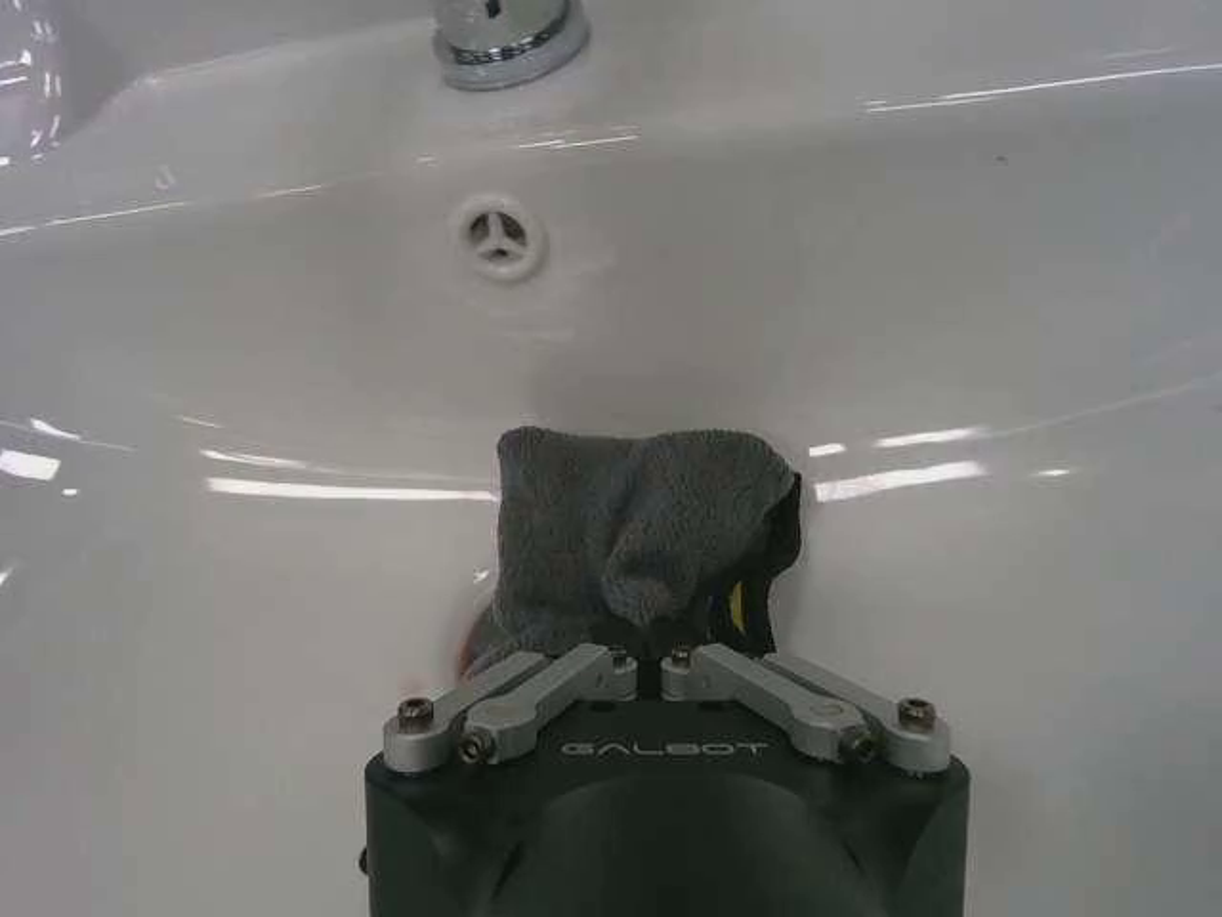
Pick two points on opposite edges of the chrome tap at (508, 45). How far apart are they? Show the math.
Actual size ~ 4.6 cm
Opposite edges: (434, 45), (583, 45)
Size in the image = 583 - 434 = 149 px
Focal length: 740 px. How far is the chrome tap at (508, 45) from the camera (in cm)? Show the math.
Distance from the camera = focal length * actual size / size in the image = 740 * 4.6 / 149 = 22.8 cm
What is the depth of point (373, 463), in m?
0.28
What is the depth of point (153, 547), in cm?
28.1
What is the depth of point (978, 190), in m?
0.18
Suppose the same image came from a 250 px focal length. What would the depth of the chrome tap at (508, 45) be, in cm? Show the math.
Distance from the camera = focal length * actual size / size in the image = 250 * 4.6 / 149 = 7.7 cm
